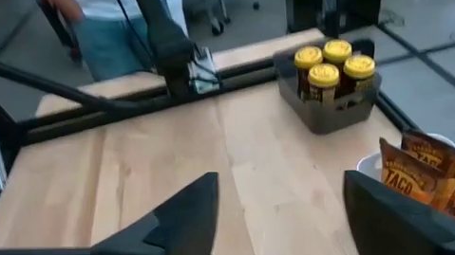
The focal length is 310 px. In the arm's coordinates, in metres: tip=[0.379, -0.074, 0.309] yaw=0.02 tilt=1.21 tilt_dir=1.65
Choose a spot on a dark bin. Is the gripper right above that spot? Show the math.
Dark bin: pixel (331, 114)
Going straight down, the gripper lands: below the image
Gap right in the image ≈ 0.085 m
Gap up in the image ≈ 0.338 m
Image right, in the arm's axes = (cos(yaw), sin(yaw)) = (cos(0.02), sin(0.02)) = (1.000, 0.020)
Image up, in the arm's axes = (-sin(yaw), cos(yaw)) = (-0.020, 1.000)
Move = gap right × image right + gap up × image up = 0.085 × (1.000, 0.020) + 0.338 × (-0.020, 1.000) = (0.078, 0.340) m
New position = tip + move = (0.379, -0.074) + (0.078, 0.340) = (0.457, 0.266) m
Distance to move = √(0.078² + 0.340²) = 0.349 m
Lined up (within 0.02 m)? 0.349 ≥ 0.02, so no
